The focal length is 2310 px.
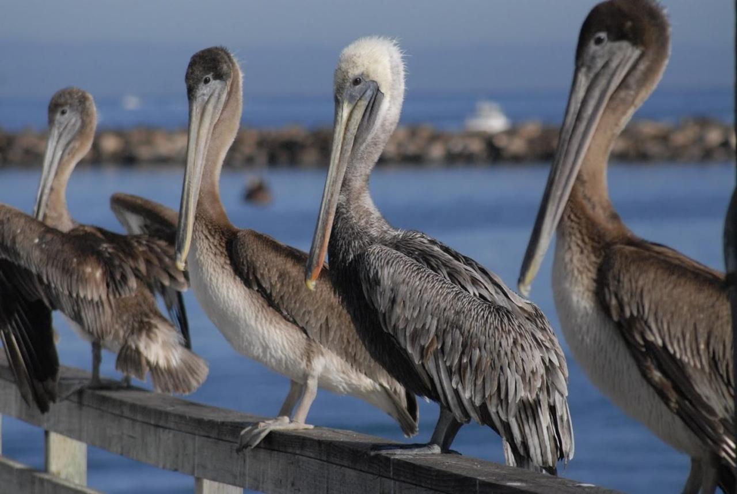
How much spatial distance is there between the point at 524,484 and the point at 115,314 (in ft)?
18.0

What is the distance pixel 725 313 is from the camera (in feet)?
22.0

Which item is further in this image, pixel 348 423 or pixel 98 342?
pixel 348 423

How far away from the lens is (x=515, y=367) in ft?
21.3

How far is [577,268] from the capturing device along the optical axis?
6934mm

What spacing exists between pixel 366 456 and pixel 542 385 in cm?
123

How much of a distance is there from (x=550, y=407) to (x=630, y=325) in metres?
0.46

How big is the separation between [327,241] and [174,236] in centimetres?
352

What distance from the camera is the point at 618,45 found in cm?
696

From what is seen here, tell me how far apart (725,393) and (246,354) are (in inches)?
94.0

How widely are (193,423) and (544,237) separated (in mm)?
1197

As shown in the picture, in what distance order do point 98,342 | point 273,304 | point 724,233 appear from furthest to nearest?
point 98,342 > point 273,304 > point 724,233

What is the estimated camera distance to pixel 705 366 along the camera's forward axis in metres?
6.76

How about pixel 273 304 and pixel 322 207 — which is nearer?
pixel 322 207

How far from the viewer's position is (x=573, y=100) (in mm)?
6660

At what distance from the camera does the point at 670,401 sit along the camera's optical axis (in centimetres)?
681

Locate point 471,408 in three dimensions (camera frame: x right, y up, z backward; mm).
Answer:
(296, -464, -6656)

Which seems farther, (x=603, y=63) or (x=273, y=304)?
(x=273, y=304)

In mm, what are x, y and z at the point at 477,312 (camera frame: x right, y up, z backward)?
(310, -186, -6609)

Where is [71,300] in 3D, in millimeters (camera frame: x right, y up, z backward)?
(-1246, -224, -9687)

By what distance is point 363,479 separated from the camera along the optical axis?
540 cm

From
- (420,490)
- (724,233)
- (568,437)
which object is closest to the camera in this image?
(724,233)

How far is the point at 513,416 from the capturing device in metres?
6.55
